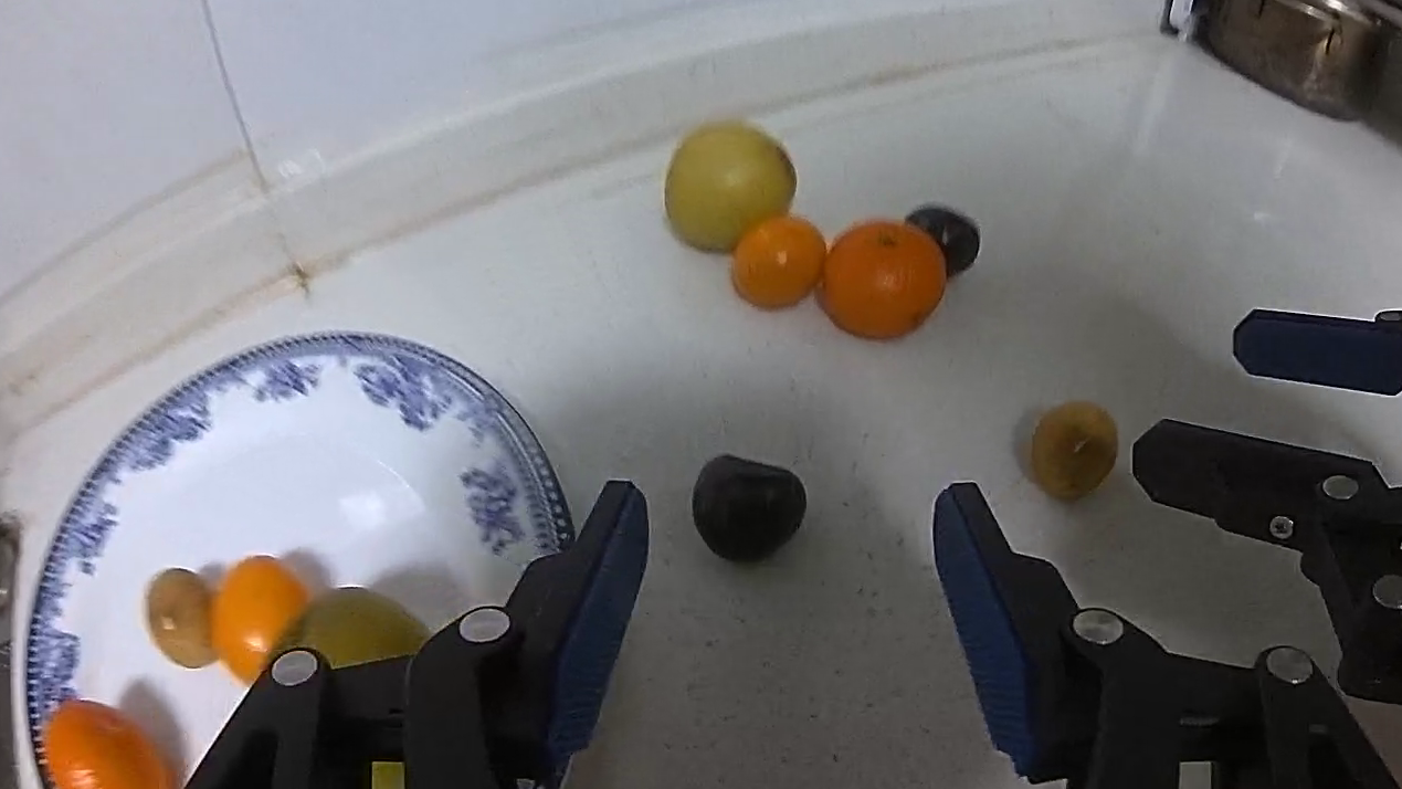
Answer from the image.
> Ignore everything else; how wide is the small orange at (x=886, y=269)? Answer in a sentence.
It measures about 4.0 centimeters.
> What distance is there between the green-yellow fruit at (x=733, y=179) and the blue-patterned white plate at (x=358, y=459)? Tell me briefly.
15.8 centimeters or so.
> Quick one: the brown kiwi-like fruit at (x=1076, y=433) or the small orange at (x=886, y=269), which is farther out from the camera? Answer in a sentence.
The small orange is the more distant one.
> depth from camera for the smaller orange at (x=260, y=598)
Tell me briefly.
11.7 centimeters or so.
